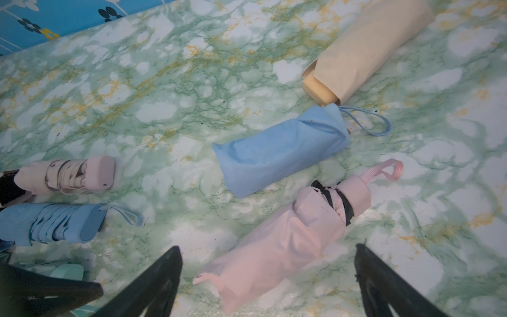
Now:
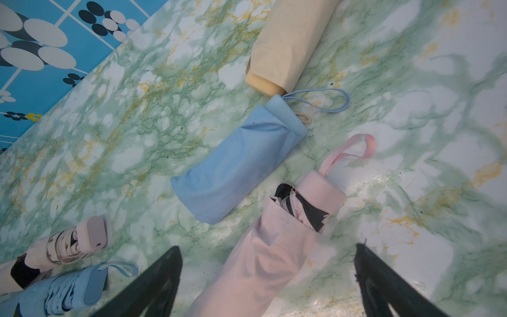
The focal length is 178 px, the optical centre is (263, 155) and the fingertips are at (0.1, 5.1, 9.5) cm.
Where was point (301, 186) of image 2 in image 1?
[343, 186]
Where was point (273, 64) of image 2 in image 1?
[337, 77]
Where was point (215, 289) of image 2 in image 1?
[240, 253]
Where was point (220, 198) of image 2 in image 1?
[260, 176]
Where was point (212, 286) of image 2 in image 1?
[237, 250]
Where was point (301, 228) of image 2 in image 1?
[337, 220]
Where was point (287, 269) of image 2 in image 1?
[312, 252]
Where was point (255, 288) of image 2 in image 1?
[283, 259]
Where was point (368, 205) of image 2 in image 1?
[384, 219]
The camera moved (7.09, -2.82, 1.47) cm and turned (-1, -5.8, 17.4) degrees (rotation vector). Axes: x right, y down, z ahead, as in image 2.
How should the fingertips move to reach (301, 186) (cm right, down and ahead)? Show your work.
In image 1: (343, 186)
Lens distortion: small
With the camera's turn undone = (343, 186) rotated by (1, 5.8, -17.4) degrees = (371, 155)
Parallax in x = 371 − 301 = 70 px
Pixels from centre = 371 − 263 = 108 px
Depth = (focal length × move right − pixels from centre × move ahead) ÷ parallax = (178 × 7.09 − 108 × 1.47) ÷ 70 = (1262.02 − 158.76) ÷ 70 = 1103.26 ÷ 70 = 15.8 cm
Right of the camera = (x − centre x) × depth ÷ focal length = (301 − 263) × 15.8 ÷ 178 = 3.4 cm
Down from the camera = (y − centre y) × depth ÷ focal length = (186 − 155) × 15.8 ÷ 178 = 2.8 cm
Offset = (right, down, depth) − fingertips = (3.4, 2.8, 15.8) − (0.1, 5.1, 9.5) = (3.3, -2.3, 6.3) cm
Would the fingertips close on that exact spot? no
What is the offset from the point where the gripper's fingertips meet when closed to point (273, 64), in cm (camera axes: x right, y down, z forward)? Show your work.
In image 1: (337, 77)
Lens distortion: small
With the camera's turn undone = (337, 77) rotated by (1, 5.8, -17.4) degrees = (330, 48)
Parallax in x = 330 − 273 = 57 px
Pixels from centre = 330 − 263 = 67 px
Depth = (focal length × move right − pixels from centre × move ahead) ÷ parallax = (178 × 7.09 − 67 × 1.47) ÷ 57 = (1262.02 − 98.49) ÷ 57 = 1163.53 ÷ 57 = 20.4 cm
Right of the camera ≈ 1.2 cm
Down from the camera ≈ -9.8 cm
Offset = (right, down, depth) − fingertips = (1.2, -9.8, 20.4) − (0.1, 5.1, 9.5) = (1.1, -14.9, 10.9) cm
Would the fingertips close on that exact spot? no
